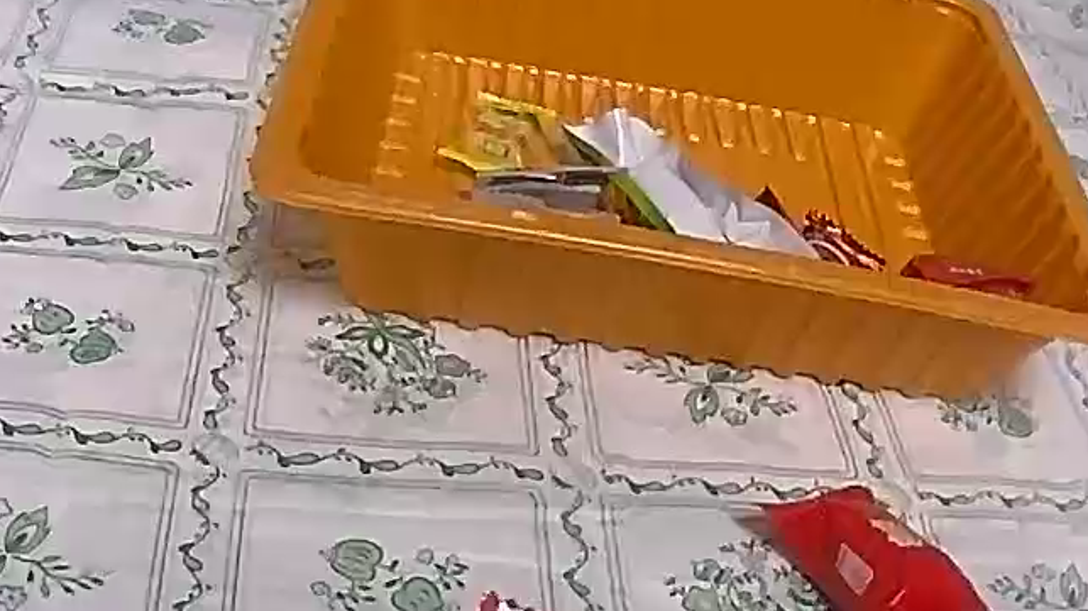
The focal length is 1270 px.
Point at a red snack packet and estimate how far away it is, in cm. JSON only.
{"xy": [868, 564], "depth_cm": 32.7}
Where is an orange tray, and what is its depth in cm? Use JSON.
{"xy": [868, 99], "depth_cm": 51.5}
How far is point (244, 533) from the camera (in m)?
0.32
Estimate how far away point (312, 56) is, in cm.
37.9
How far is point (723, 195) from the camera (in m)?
0.42
